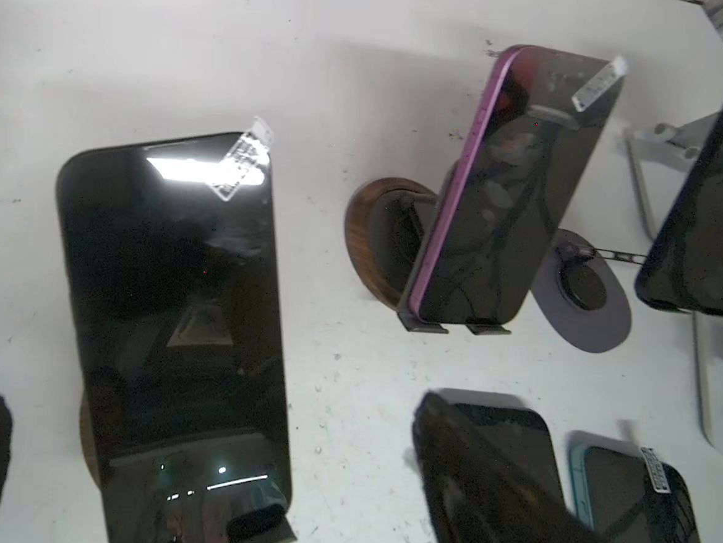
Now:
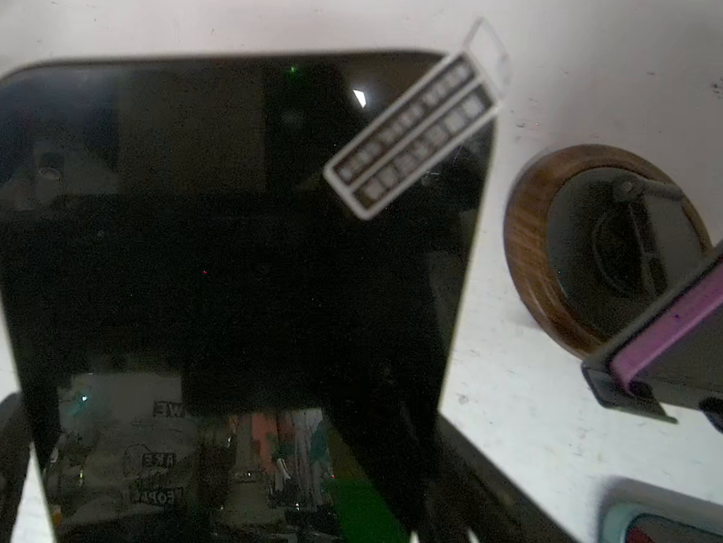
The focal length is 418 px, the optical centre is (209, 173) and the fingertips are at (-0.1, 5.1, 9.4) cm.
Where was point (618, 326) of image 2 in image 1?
[408, 280]
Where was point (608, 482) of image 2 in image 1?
[433, 392]
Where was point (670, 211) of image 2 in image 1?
[429, 209]
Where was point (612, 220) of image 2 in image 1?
[403, 222]
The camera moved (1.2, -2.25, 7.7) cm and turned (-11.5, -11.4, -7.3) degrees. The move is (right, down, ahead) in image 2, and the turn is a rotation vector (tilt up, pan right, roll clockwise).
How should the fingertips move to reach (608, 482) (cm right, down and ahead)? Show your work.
Match in image 1: (433, 392)
Lens distortion: small
Corrected for the turn = (433, 392) rotated by (11.5, 11.4, 7.3) degrees = (499, 346)
Disparity in y = 346 - 482 = -136 px
Pixels from centre = 346 - 173 = 173 px
Depth = (focal length × move down - pixels from centre × move ahead) / disparity = (418 × (-2.25) - 173 × 7.7) / (-136) = (-940.5 - 1332.1) / (-136) = -2272.6 / (-136) = 16.7 cm
Right of the camera ≈ 16.0 cm
Down from the camera ≈ 11.6 cm
From the fingertips = (right, down, depth) - fingertips = (16.0, 11.6, 16.7) - (-0.1, 5.1, 9.4) = (16.1, 6.5, 7.3) cm
Would closing now pinch that exact spot? no
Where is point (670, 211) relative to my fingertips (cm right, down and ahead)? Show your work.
Match in image 1: (429, 209)
Lens distortion: small
Corrected for the turn = (429, 209) rotated by (11.5, 11.4, 7.3) degrees = (546, 161)
Disparity in x = 546 - 670 = -124 px
Pixels from centre = 546 - 209 = 337 px
Depth = (focal length × move right - pixels from centre × move ahead) / disparity = (418 × 1.2 - 337 × 7.7) / (-124) = (501.6 - 2594.9) / (-124) = -2093.3 / (-124) = 16.9 cm
Right of the camera = (x - centre x) × depth / focal length = (670 - 209) × 16.9 / 418 = 18.6 cm
Down from the camera = (y - centre y) × depth / focal length = (211 - 173) × 16.9 / 418 = 1.5 cm
From the fingertips = (right, down, depth) - fingertips = (18.6, 1.5, 16.9) - (-0.1, 5.1, 9.4) = (18.7, -3.6, 7.5) cm
Would closing now pinch that exact spot? no
